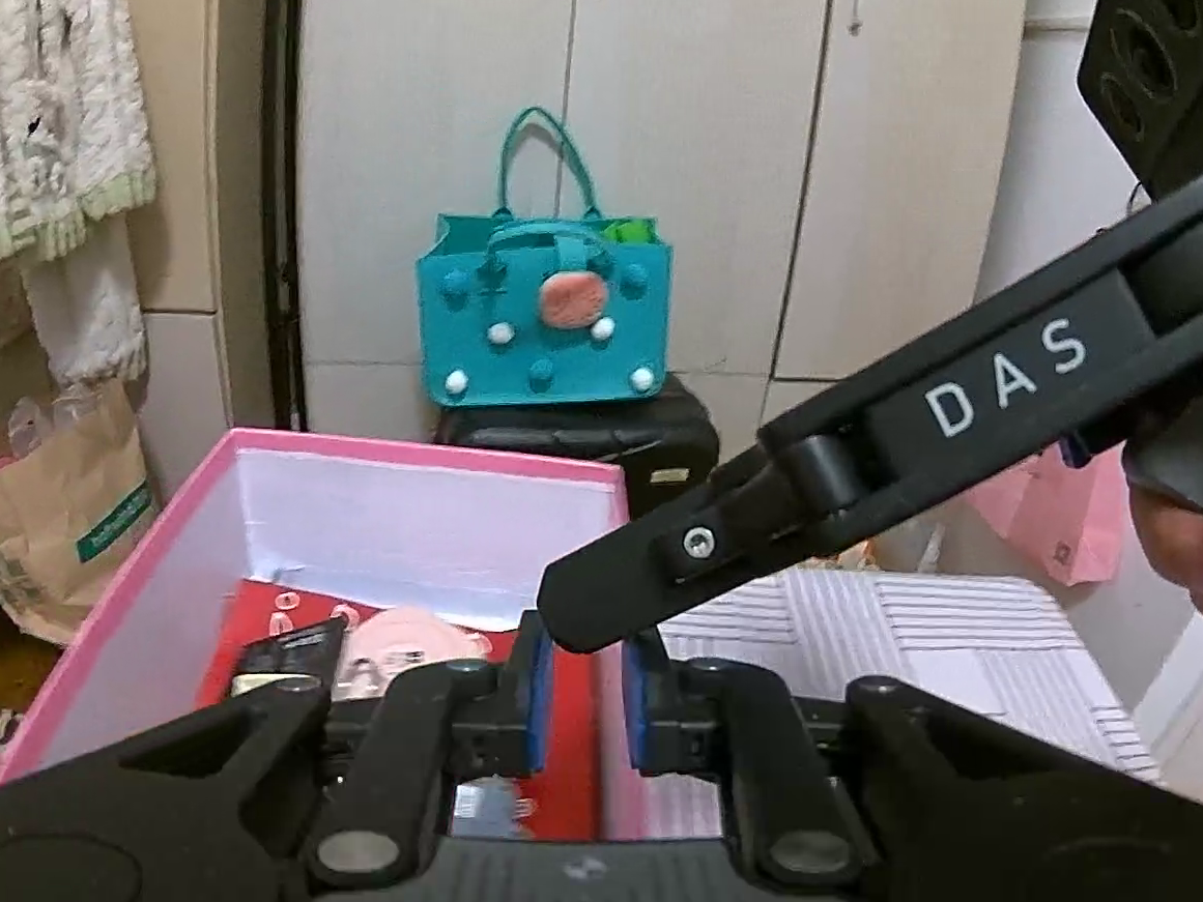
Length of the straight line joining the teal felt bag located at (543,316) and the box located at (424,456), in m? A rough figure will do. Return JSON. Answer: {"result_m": 0.51}
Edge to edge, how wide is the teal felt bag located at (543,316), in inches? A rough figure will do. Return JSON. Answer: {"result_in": 12}
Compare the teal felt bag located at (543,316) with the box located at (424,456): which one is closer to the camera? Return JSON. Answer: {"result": "box"}
